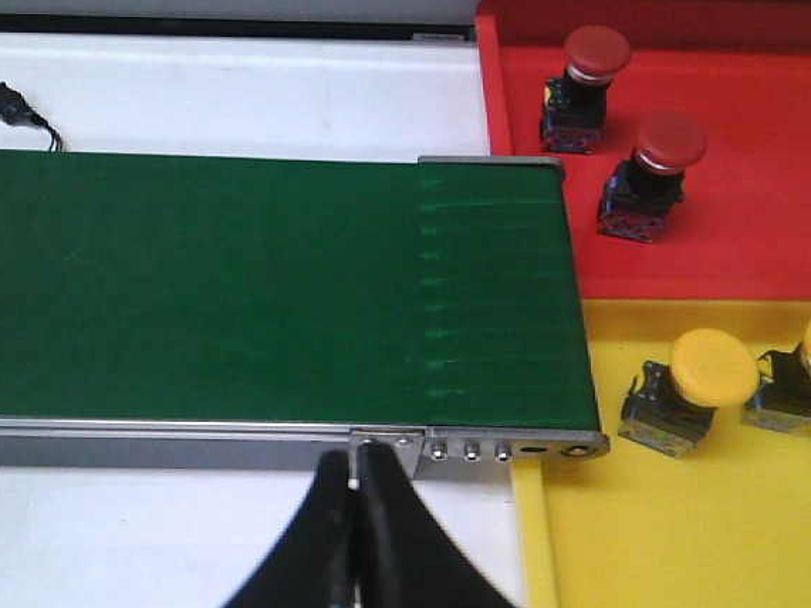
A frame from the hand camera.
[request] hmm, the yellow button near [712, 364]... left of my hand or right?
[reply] right
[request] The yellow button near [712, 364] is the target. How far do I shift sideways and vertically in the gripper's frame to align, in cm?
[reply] 15.4 to the right, 5.6 down
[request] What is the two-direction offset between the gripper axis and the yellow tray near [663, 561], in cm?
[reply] 14.7 to the right, 15.9 down
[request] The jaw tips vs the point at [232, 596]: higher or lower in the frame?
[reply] higher
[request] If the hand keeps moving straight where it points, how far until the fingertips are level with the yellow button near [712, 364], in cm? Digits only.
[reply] 17.5
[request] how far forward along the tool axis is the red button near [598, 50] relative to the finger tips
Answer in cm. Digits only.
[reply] 32.7
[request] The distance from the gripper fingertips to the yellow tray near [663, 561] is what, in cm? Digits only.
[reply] 27.6
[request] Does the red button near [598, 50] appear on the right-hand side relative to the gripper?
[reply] yes
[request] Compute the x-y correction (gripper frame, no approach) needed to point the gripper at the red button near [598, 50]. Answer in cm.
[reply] 14.0 to the right, 7.1 up
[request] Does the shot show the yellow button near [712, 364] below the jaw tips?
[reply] no
